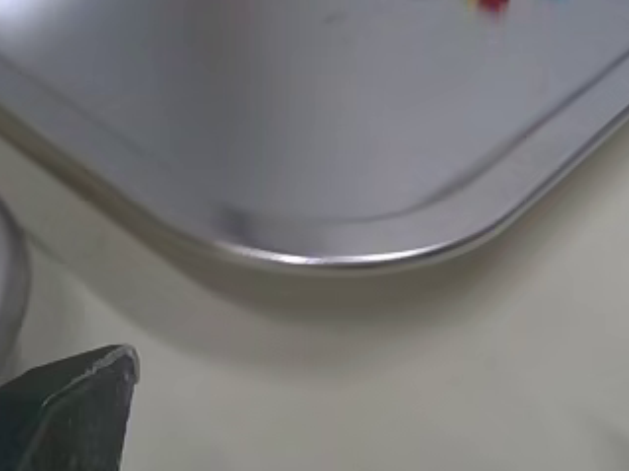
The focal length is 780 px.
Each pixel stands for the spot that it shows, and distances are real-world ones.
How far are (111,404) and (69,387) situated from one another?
0.037 feet

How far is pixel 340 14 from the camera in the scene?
9.40 inches

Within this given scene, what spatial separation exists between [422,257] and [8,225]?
71 mm

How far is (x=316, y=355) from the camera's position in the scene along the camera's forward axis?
138mm

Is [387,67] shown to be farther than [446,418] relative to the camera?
Yes

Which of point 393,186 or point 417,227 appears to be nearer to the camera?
point 417,227

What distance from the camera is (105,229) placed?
0.528ft

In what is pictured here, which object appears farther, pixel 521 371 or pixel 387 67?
pixel 387 67

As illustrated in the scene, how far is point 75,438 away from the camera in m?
0.079

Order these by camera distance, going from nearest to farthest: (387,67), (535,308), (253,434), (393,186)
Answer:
(253,434) < (535,308) < (393,186) < (387,67)

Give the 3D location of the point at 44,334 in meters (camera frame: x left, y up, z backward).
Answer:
(0.048, -0.018, -0.139)

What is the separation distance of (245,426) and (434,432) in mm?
32

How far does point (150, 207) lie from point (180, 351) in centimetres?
2.5

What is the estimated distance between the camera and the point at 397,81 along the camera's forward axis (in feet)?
0.697

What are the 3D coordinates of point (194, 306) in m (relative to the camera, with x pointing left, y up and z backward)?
(0.022, -0.013, -0.145)

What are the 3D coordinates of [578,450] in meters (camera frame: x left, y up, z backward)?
(-0.045, -0.036, -0.128)

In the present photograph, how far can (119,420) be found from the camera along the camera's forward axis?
94 millimetres

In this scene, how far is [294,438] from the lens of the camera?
125mm

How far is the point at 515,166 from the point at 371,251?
0.127 ft

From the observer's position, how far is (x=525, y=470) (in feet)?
0.408

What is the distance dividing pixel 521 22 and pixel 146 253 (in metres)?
0.149

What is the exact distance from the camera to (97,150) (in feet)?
0.478

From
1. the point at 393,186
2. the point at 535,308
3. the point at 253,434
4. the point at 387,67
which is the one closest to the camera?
the point at 253,434
